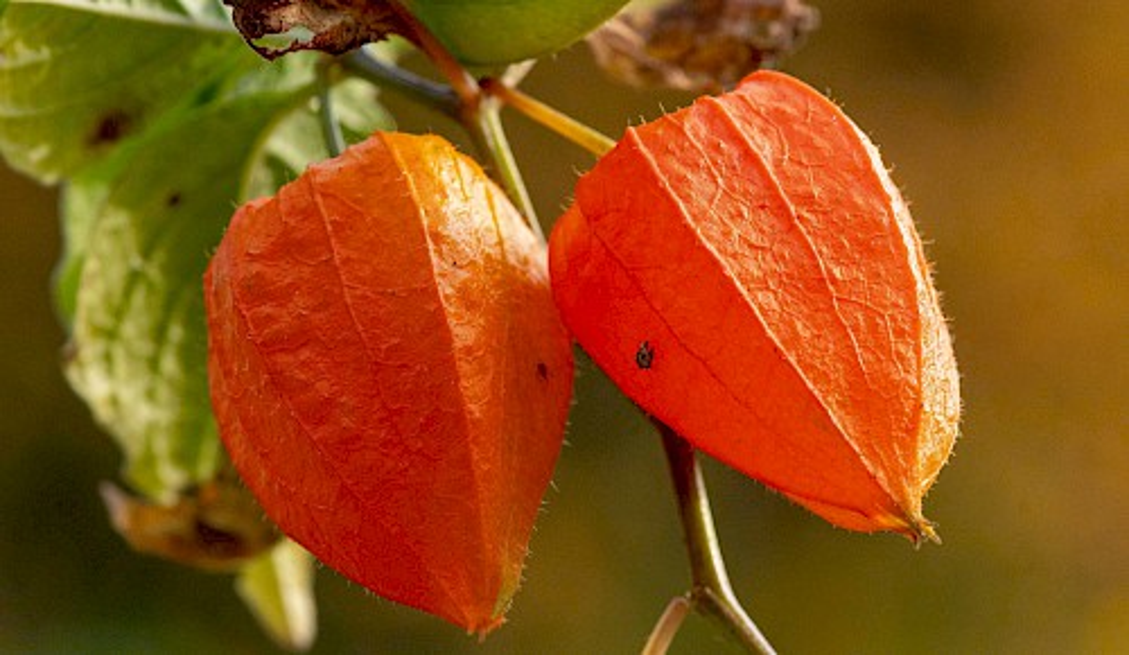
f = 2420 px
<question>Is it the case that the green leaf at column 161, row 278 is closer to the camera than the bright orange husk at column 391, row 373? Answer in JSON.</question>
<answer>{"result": false}</answer>
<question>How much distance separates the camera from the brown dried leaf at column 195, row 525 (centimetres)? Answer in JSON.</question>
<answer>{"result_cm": 30.7}</answer>
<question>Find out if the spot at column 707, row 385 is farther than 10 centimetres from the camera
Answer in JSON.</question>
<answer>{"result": true}</answer>
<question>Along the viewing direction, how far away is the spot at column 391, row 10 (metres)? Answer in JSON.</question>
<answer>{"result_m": 0.241}</answer>
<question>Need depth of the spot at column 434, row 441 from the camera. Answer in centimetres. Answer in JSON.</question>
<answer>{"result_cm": 21.6}</answer>
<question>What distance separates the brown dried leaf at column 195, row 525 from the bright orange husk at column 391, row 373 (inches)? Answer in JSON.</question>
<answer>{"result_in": 3.9}</answer>
